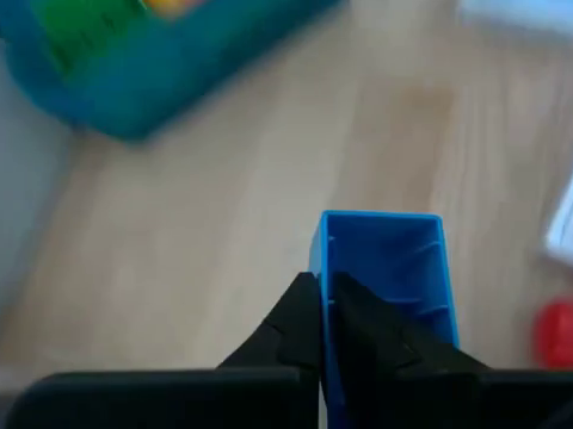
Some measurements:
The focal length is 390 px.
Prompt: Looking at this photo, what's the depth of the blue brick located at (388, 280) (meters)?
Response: 0.117 meters or so.

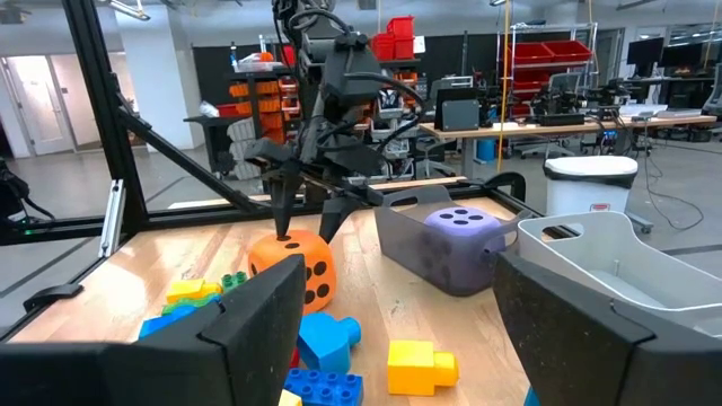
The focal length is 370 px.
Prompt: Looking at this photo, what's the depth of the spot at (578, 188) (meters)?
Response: 1.957 meters or so.

